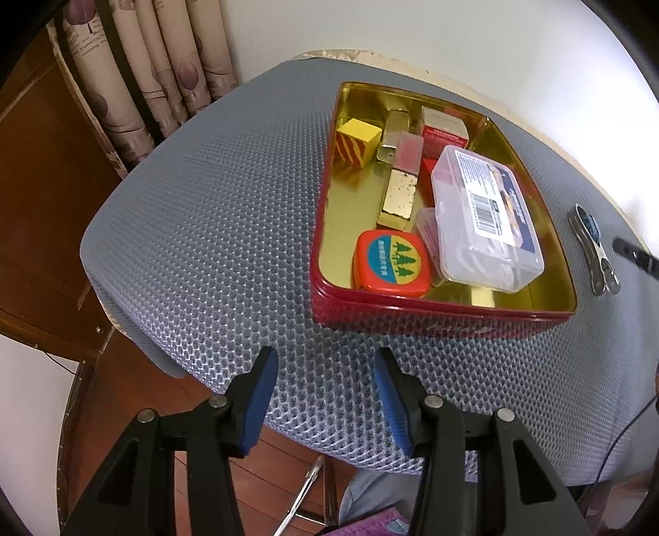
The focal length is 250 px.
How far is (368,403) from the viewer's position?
5.09 inches

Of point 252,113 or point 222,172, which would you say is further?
point 252,113

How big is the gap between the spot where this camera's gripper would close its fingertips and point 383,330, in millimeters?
36

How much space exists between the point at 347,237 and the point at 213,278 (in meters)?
0.097

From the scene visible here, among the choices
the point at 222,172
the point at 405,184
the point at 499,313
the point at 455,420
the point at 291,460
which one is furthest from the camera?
the point at 291,460

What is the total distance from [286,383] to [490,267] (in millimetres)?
123

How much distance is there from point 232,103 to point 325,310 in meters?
0.329

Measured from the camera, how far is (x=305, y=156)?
8.27 inches

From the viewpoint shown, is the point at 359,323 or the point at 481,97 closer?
the point at 359,323

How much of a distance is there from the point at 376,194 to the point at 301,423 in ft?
0.566

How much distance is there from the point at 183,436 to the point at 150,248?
166 mm

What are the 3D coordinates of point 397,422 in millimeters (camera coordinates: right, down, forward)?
(25, 47, 76)

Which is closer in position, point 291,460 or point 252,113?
point 252,113

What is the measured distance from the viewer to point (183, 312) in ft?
0.491

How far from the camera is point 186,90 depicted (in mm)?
425

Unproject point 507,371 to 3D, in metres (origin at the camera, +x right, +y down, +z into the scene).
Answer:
(0.127, 0.060, 0.135)

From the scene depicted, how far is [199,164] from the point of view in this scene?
210 mm

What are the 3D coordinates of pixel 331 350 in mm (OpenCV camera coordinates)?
(4, 38, 142)

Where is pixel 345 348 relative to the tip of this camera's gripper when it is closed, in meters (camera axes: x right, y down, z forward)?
(0.012, 0.002, 0.013)

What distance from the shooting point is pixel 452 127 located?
175 millimetres

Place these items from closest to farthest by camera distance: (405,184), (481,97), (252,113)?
1. (405,184)
2. (252,113)
3. (481,97)

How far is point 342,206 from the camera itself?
187 millimetres

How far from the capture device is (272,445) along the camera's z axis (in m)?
0.589

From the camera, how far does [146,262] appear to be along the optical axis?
16.5 centimetres

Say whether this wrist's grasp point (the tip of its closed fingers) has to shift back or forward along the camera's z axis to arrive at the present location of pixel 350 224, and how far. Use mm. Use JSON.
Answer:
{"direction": "forward", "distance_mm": 51}

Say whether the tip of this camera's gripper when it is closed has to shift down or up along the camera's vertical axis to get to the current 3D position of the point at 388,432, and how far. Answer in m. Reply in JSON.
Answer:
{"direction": "down", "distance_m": 0.048}

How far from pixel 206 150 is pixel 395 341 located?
25.3cm
